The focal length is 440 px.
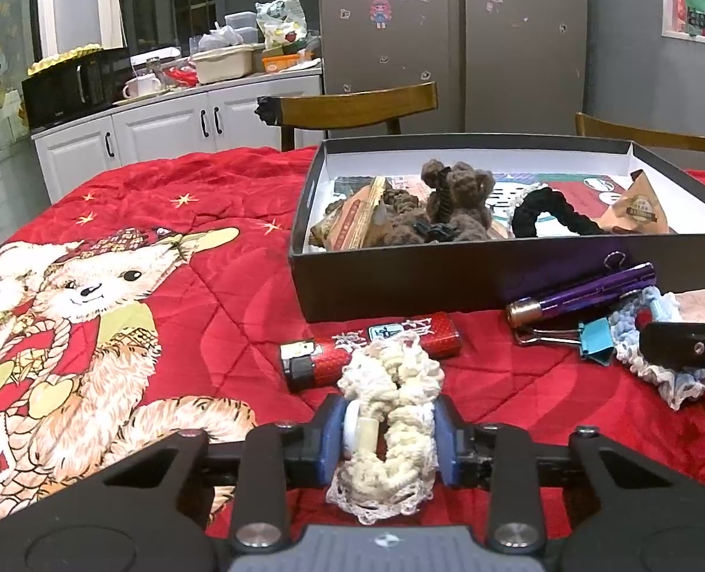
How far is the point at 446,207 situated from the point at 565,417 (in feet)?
0.509

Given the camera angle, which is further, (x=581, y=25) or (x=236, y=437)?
(x=581, y=25)

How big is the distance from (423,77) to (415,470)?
4.622 feet

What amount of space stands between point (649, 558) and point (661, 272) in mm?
221

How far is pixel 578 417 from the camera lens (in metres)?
0.162

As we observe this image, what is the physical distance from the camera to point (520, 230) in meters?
0.245

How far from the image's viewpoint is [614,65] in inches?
47.70

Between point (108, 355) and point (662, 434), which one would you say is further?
point (108, 355)

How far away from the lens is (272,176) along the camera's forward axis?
1.440 ft

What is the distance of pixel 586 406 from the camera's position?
0.543 feet

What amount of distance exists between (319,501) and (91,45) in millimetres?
2264

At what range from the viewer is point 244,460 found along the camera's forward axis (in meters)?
0.083

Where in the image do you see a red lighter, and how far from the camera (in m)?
(321,359), 0.191 m

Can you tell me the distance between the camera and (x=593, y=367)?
0.604 ft

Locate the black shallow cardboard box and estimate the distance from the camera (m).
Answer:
(506, 281), 0.214 m

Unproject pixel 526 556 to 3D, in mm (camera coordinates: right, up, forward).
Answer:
(25, -40, 51)

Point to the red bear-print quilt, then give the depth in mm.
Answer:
[156,299], 262 mm

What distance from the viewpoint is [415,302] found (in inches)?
8.73

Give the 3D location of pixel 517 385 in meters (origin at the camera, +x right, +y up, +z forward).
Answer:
(0.073, -0.044, 0.182)

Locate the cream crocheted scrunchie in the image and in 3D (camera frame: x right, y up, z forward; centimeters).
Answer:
(390, 404), at (1.3, -4.2, 15.1)

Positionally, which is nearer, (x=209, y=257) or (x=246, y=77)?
(x=209, y=257)
